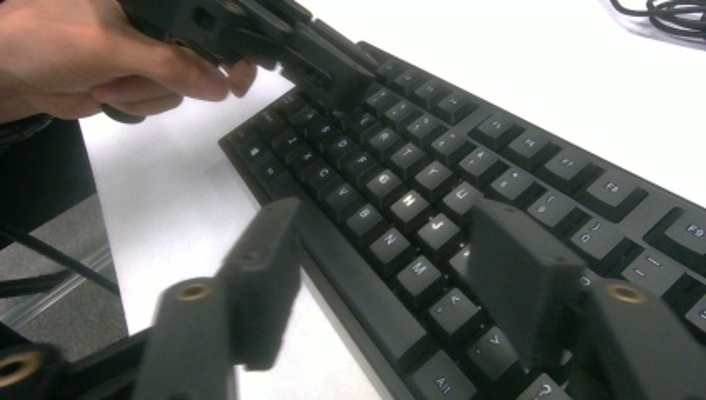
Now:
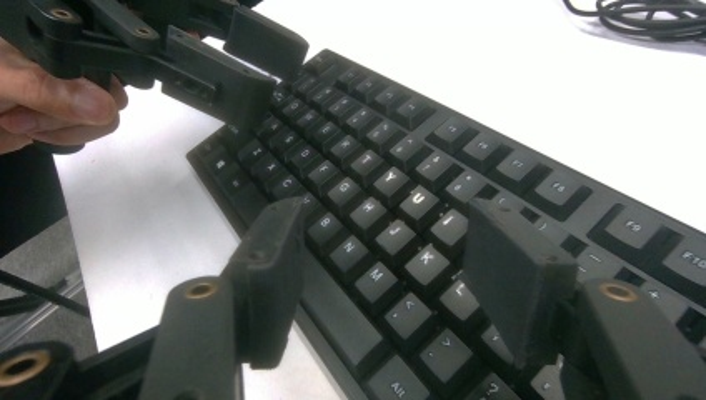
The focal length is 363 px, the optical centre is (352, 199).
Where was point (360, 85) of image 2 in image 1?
[399, 78]
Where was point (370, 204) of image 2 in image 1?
[411, 197]
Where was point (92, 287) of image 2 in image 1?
[122, 268]
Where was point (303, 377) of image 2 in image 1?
[339, 368]
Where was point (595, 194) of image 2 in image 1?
[651, 196]
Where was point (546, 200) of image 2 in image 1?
[599, 201]
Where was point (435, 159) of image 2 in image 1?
[479, 154]
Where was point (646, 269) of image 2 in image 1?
out of view
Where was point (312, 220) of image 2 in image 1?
[350, 211]
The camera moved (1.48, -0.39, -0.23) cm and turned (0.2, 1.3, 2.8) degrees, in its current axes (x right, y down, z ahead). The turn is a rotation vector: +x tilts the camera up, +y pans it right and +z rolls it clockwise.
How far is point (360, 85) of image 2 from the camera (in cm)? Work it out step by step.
In image 1: (399, 78)
Lens distortion: small
Without the rotation = (399, 78) rotated by (-0.2, -1.3, -2.8) degrees = (385, 78)
Parallax in x = 385 - 360 = 25 px
Pixels from centre = 385 - 352 = 33 px
Depth = (focal length · move right - pixels from centre · move ahead) / parallax = (363 · 1.48 - 33 · (-0.23)) / 25 = (537.24 - (-7.59)) / 25 = 544.83 / 25 = 21.8 cm
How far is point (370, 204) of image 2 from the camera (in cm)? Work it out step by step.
In image 1: (411, 197)
Lens distortion: small
Without the rotation = (411, 197) rotated by (-0.2, -1.3, -2.8) degrees = (402, 196)
Parallax in x = 402 - 370 = 32 px
Pixels from centre = 402 - 352 = 50 px
Depth = (focal length · move right - pixels from centre · move ahead) / parallax = (363 · 1.48 - 50 · (-0.23)) / 32 = (537.24 - (-11.5)) / 32 = 548.74 / 32 = 17.1 cm
